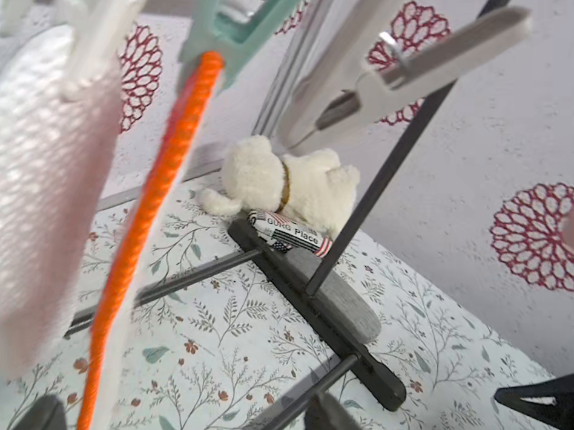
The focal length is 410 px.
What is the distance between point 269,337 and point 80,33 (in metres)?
0.464

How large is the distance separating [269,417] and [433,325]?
34.9 centimetres

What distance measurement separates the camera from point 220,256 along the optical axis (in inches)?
23.68

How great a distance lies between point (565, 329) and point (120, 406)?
0.777 meters

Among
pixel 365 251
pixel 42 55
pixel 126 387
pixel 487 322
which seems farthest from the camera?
pixel 487 322

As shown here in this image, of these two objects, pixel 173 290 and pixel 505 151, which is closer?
pixel 173 290

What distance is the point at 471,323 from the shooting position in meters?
0.752

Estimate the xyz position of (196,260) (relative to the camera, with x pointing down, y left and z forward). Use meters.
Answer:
(0.061, 0.132, 0.568)

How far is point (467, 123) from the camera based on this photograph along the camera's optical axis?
2.668ft

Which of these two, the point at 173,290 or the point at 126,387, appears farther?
the point at 173,290

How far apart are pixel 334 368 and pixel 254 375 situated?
0.105 metres

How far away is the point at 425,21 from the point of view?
794 millimetres

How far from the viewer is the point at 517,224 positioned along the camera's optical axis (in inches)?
32.48

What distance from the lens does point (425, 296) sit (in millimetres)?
750

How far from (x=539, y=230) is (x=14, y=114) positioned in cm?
86.7

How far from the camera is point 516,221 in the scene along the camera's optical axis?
0.824 m

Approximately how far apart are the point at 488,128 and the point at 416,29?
0.209 m

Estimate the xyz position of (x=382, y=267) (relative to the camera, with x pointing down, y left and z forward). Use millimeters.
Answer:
(82, -154, 762)

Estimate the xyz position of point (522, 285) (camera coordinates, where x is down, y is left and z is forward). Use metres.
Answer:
(0.114, -0.405, 0.851)

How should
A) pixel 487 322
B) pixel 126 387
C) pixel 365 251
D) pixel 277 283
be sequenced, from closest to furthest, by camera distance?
pixel 126 387 < pixel 277 283 < pixel 365 251 < pixel 487 322

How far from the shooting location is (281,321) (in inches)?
22.04

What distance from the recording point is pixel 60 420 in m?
0.076
